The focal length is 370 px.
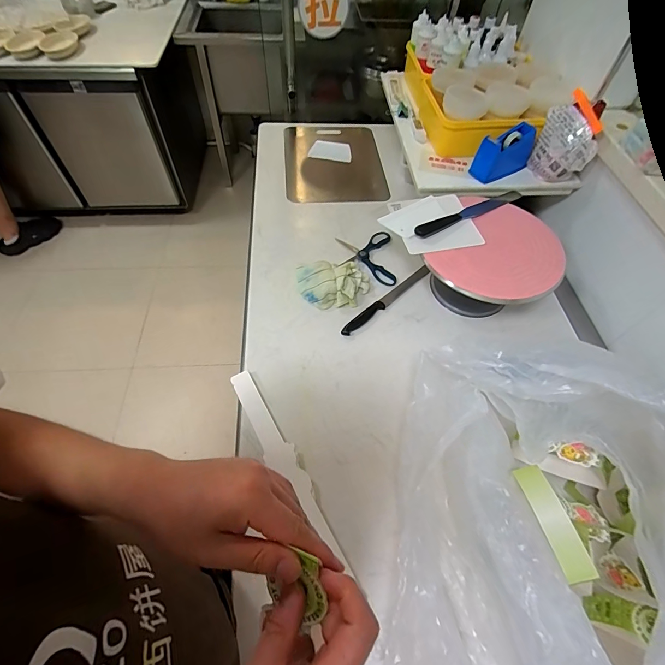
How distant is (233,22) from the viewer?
2.201 metres

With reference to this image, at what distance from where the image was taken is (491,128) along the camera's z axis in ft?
2.681

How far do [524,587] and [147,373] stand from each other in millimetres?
1656

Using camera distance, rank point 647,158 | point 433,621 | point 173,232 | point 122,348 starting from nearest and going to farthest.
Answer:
1. point 433,621
2. point 647,158
3. point 122,348
4. point 173,232

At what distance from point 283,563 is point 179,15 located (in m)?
2.890

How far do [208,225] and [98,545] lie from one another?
7.168 feet

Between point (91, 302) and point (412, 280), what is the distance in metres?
1.768

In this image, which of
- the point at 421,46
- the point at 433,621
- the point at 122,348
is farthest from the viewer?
the point at 122,348

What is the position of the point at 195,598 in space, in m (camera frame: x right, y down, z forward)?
(-0.130, 0.252, 0.348)

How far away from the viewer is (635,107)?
81.4 centimetres

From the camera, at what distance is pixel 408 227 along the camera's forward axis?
2.475 feet

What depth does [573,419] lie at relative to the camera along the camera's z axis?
19.14 inches

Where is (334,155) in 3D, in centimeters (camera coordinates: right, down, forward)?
(0.6, -55.0, 114.0)

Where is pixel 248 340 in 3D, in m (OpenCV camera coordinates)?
(-0.173, 0.017, 0.753)

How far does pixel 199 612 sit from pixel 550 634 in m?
0.378

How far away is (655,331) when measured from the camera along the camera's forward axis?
0.723 meters

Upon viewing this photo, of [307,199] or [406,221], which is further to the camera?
[307,199]

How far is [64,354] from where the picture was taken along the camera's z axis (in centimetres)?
173.8

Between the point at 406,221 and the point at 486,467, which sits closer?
the point at 486,467

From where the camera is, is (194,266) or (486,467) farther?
(194,266)

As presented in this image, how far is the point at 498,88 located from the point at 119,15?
7.645 feet

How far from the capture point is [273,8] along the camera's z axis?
2.124m

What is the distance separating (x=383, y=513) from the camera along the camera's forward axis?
1.913 ft
